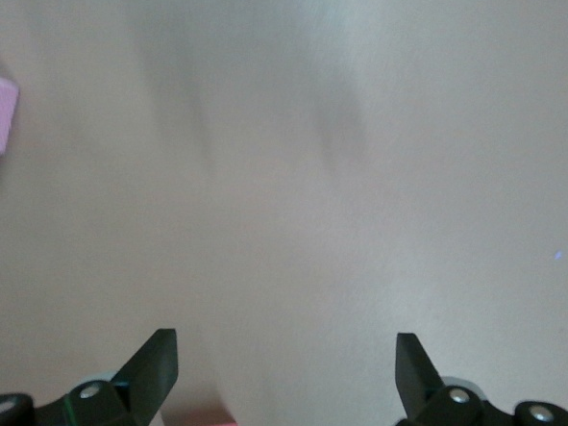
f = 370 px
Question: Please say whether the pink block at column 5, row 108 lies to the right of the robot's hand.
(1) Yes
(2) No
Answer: 2

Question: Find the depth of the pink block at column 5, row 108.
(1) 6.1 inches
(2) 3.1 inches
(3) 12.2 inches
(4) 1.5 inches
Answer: 3

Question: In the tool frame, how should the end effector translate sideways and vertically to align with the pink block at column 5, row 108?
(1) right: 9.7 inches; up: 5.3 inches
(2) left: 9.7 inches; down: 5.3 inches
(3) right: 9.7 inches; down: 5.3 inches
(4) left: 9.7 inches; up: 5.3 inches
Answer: 4

